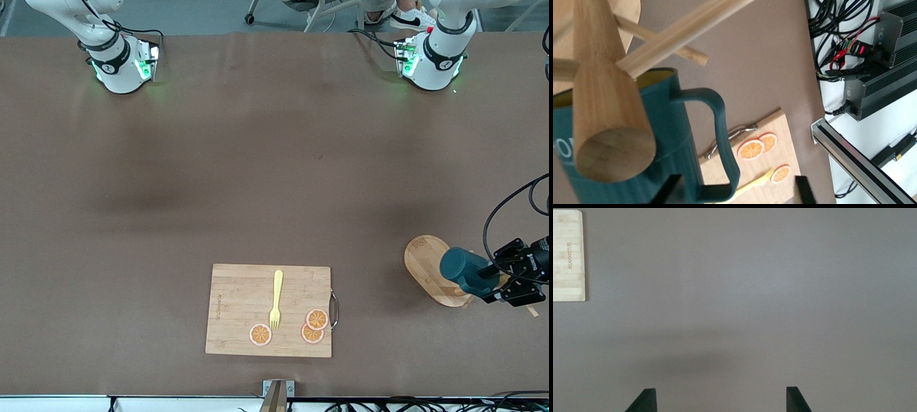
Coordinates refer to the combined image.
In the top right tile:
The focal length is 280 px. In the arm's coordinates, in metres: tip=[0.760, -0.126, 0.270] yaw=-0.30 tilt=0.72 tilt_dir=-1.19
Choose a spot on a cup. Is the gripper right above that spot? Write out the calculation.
Cup: at (660, 132)
Going straight down, the gripper lands at: (722, 172)
Gap right in the picture: about -0.028 m
Gap up in the picture: about 0.040 m
Picture right, in the arm's axes = (cos(yaw), sin(yaw)) = (cos(-0.30), sin(-0.30)) = (0.955, -0.296)
Picture up, in the arm's axes = (-sin(yaw), cos(yaw)) = (0.296, 0.955)
Move = gap right * picture right + gap up * picture up = -0.028 * (0.955, -0.296) + 0.040 * (0.296, 0.955) = (-0.015, 0.046) m
Goal = tip + move = (0.760, -0.126) + (-0.015, 0.046) = (0.745, -0.080) m
Length of the move = sqrt((-0.015)^2 + 0.046^2) = 0.048 m
Lined up (within 0.02 m)? 0.048 >= 0.02, so no
